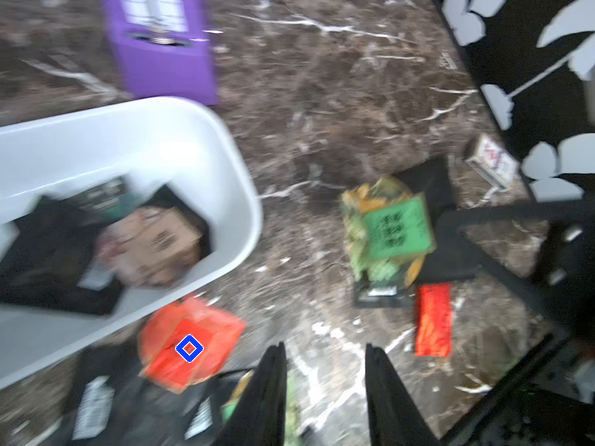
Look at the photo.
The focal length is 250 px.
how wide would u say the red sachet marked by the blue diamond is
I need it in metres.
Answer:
0.079 m.
